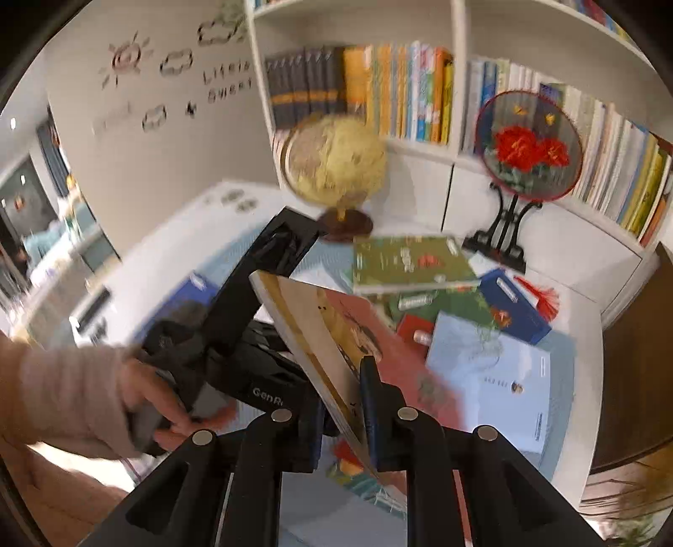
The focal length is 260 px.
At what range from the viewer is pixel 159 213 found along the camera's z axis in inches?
50.98

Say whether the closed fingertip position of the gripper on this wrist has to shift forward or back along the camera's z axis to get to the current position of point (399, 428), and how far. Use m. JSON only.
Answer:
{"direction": "back", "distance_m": 0.052}

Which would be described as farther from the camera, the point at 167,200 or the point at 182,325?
the point at 167,200

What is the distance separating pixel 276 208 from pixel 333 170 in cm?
32.6

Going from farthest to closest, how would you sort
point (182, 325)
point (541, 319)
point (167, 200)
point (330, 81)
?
point (167, 200), point (330, 81), point (541, 319), point (182, 325)

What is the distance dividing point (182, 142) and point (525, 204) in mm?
1766

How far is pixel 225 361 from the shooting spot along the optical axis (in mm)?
122

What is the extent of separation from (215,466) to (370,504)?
10.42 inches

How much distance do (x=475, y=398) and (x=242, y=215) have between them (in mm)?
678

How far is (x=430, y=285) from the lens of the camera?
1.344ft

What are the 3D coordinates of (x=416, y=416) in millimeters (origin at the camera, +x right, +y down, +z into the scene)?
(26, 40, 79)

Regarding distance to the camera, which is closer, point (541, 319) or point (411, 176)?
point (541, 319)

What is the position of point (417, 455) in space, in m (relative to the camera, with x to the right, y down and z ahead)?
(0.022, 0.045, 0.062)

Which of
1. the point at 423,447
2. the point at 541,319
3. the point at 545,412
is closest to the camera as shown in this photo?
the point at 423,447

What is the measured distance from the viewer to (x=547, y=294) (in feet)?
1.351

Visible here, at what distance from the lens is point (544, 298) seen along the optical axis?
40.3 cm

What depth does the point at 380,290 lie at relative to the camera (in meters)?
0.417

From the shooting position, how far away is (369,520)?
0.217m

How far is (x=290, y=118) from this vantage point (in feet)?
1.779

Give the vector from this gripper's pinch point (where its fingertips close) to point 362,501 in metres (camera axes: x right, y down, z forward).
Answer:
(0.026, 0.201, 0.105)

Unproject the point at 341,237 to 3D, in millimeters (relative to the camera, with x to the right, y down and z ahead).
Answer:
(5, -124, 530)

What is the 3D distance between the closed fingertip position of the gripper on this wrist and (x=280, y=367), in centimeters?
4.0

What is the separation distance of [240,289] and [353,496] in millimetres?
268

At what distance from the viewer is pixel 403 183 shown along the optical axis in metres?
0.518

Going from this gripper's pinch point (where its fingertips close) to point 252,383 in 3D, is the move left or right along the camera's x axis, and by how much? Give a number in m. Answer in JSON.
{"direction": "left", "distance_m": 0.046}

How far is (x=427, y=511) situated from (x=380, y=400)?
5.2 centimetres

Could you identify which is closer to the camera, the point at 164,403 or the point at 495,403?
the point at 164,403
